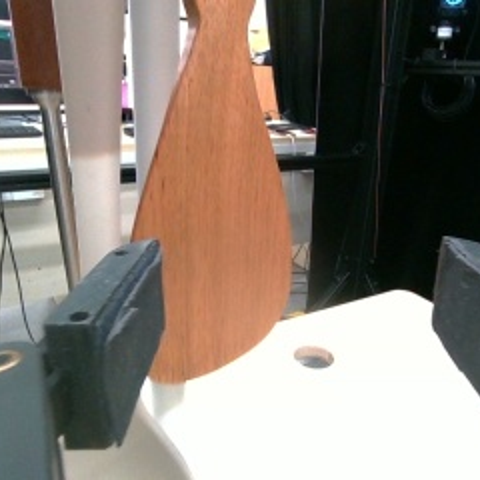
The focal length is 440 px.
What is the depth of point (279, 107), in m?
2.180
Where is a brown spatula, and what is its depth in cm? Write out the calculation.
Position in the image: (213, 211)
Endpoints: (186, 47), (227, 360)
Size in pixels = sqrt((227 - 186)^2 + (360 - 47)^2) = 316 px
Real size ≈ 11.8 cm
Depth = focal length * real size / size in pixels = 440 * 11.8 / 316 = 16.4 cm
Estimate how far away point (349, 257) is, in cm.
156.4
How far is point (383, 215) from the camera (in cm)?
151.7
